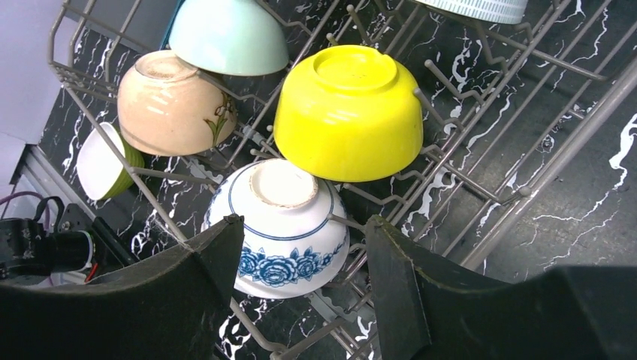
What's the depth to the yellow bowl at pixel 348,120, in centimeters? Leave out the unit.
19.6

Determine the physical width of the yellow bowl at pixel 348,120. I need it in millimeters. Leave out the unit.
97

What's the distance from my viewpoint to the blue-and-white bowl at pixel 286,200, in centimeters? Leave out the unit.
21.9

